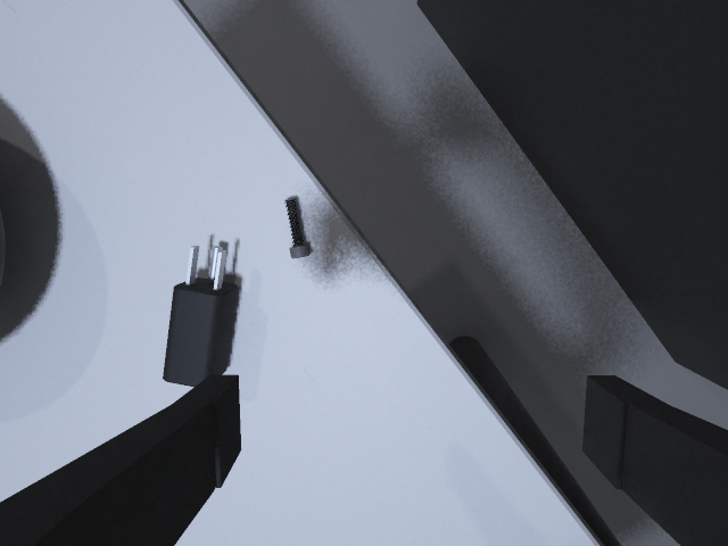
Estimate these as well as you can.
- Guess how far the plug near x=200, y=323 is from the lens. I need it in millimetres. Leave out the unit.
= 205
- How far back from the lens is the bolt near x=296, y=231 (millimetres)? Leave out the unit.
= 219
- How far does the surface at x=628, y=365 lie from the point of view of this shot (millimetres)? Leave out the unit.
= 1080
